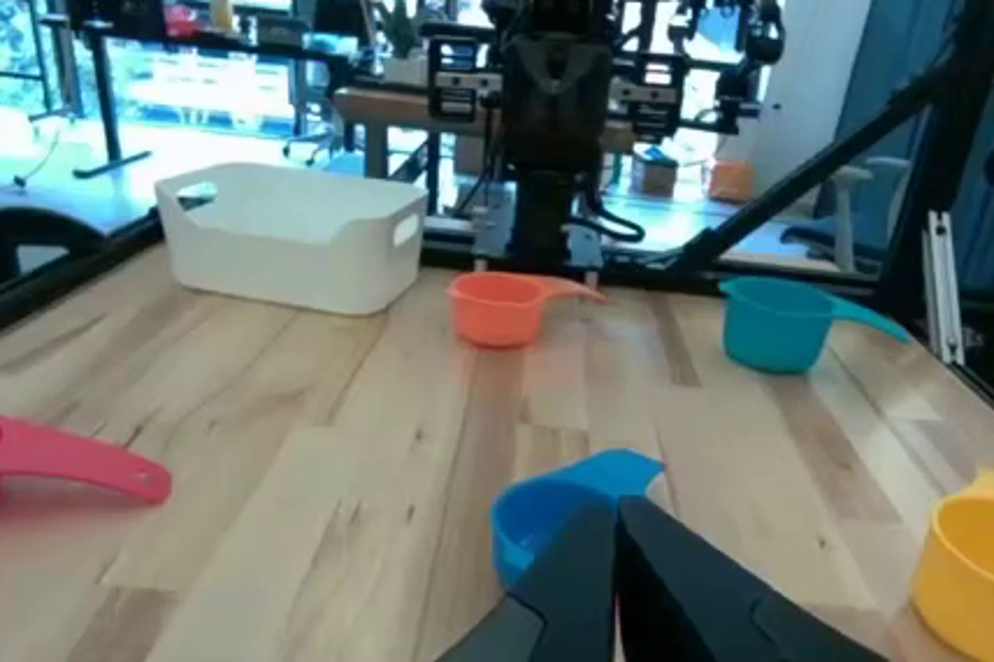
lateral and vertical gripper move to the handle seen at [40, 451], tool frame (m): left 0.248, down 0.088
